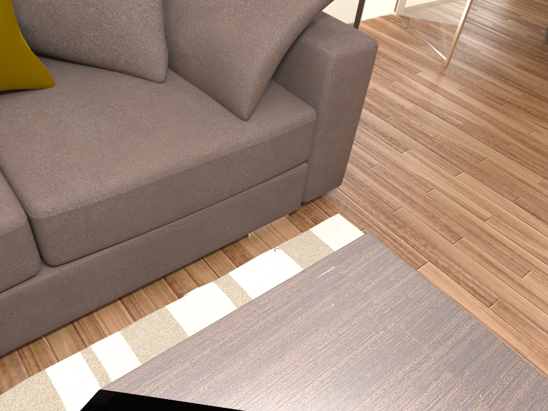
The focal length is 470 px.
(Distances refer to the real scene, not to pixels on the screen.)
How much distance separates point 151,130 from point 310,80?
0.62 m

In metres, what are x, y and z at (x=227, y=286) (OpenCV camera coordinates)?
(-0.17, 0.30, 1.77)

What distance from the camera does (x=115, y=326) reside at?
159 centimetres

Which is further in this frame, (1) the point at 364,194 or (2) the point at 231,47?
(1) the point at 364,194

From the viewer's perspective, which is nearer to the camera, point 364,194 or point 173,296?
point 173,296

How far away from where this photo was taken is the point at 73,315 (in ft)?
4.97

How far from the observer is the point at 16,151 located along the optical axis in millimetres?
1347

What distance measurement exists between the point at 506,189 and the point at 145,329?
189 centimetres

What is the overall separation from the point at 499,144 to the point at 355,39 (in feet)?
4.80

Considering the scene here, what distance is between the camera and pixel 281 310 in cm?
104

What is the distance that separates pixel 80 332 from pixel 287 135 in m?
0.96

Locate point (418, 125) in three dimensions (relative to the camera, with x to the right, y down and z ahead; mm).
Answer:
(852, -471, 2794)

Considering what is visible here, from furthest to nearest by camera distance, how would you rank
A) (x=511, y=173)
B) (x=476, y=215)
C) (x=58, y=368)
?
(x=511, y=173) > (x=476, y=215) > (x=58, y=368)

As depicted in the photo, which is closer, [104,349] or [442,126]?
[104,349]

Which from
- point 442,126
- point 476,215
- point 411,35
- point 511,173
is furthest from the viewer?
point 411,35

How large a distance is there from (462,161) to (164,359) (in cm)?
212

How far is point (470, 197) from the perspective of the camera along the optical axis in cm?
233

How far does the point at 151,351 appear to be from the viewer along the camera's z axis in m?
1.53

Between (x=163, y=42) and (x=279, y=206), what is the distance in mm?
758

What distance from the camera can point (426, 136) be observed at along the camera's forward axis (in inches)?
107

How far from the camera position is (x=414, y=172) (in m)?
2.44

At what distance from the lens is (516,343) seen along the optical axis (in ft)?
5.65

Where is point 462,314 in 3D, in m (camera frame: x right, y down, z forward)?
(0.43, 0.25, 1.08)
